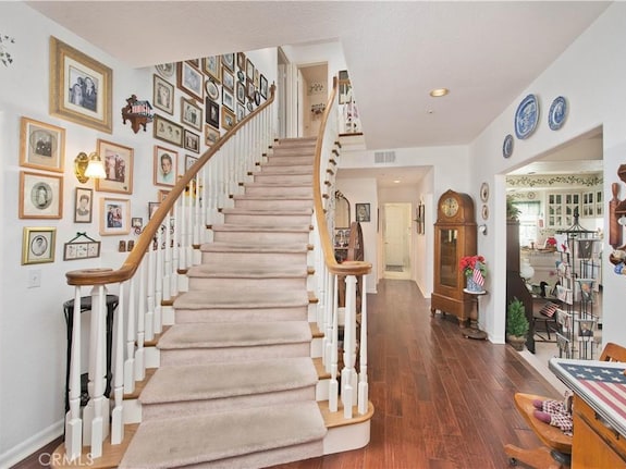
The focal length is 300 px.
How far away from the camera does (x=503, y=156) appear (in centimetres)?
329

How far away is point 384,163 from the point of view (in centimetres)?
510

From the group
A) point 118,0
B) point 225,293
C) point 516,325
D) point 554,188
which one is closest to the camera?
point 118,0

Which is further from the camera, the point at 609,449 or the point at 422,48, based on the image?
the point at 422,48

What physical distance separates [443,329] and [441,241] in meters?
1.36

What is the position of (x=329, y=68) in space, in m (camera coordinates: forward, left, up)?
(6.24, -0.35, 3.50)

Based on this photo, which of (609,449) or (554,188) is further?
(554,188)

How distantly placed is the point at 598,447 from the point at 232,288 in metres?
2.38

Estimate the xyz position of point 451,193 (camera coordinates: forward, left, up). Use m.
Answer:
(4.41, -2.08, 0.62)

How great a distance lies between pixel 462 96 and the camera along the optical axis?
115 inches

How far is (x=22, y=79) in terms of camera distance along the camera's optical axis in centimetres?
182

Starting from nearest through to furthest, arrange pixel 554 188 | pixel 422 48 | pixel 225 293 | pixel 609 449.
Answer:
pixel 609 449, pixel 422 48, pixel 225 293, pixel 554 188

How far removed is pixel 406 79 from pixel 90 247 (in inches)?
115

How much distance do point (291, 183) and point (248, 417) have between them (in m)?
2.79

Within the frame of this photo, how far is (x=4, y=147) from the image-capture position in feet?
5.70

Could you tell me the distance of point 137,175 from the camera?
263 centimetres

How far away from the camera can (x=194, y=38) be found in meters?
2.16

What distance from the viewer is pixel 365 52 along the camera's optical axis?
89.6 inches

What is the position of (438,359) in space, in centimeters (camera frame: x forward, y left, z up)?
(310, -132, -132)

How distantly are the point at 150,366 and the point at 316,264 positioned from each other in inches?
55.0

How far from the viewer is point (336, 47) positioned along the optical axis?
6103mm

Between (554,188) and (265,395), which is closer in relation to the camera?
(265,395)

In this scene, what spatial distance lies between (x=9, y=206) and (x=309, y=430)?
2165 mm
